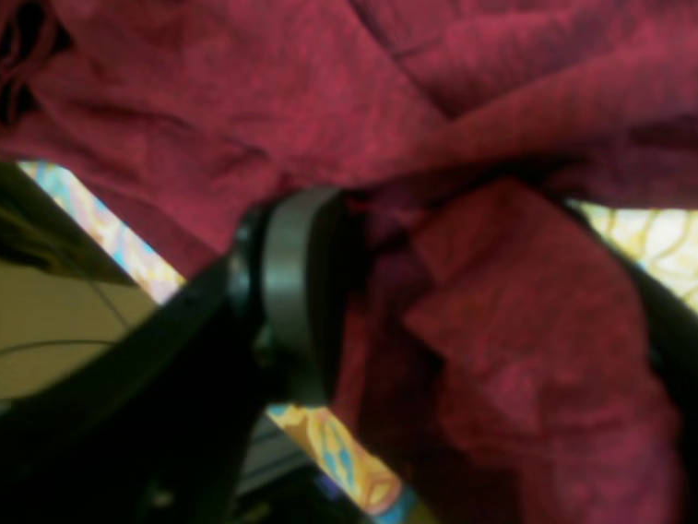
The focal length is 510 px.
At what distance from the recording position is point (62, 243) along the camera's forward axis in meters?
0.88

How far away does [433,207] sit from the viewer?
10.1 cm

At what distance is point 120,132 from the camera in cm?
16.0

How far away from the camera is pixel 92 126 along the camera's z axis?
16.6cm
